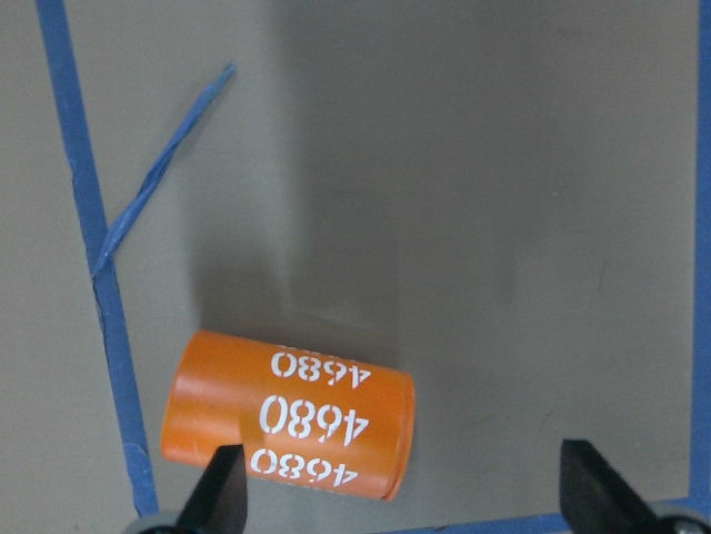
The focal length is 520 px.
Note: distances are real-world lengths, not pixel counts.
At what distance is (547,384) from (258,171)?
5.75 inches

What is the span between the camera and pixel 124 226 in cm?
19.5

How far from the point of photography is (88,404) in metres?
0.208

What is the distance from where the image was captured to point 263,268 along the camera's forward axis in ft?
0.660

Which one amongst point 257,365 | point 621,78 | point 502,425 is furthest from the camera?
point 502,425

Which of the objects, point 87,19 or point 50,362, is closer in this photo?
point 87,19

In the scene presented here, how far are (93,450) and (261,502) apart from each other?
0.238 feet

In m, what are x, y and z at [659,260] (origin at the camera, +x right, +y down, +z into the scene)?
(0.122, -0.003, 0.209)

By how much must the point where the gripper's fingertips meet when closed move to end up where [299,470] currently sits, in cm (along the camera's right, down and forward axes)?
(-3.2, 0.9, 1.0)

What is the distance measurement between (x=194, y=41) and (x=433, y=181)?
101 mm

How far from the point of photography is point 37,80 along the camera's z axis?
184mm

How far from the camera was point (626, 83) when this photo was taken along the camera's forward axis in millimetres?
195

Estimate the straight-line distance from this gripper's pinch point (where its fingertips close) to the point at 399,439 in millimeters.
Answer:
12

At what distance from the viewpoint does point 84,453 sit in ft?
0.694

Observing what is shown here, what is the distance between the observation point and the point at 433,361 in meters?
0.212

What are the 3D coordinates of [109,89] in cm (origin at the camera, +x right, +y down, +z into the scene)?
(-9.0, -6.5, 18.6)

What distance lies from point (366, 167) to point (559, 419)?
5.28 inches

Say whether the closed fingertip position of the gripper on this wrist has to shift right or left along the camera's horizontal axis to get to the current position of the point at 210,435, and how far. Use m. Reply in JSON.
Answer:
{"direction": "left", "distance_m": 0.060}

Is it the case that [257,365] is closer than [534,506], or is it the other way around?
[257,365]

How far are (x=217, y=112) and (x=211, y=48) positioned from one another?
2.2 cm

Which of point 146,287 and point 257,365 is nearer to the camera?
point 257,365

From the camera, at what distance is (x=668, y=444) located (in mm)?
224

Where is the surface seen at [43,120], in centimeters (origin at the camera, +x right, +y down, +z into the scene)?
(-11.5, -5.4, 18.7)

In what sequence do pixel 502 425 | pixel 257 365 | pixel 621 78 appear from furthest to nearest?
pixel 502 425 > pixel 621 78 > pixel 257 365

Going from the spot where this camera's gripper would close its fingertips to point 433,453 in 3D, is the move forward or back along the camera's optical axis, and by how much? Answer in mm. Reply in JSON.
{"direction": "forward", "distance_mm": 59}

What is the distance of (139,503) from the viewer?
0.217 metres

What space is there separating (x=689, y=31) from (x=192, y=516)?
23.0 centimetres
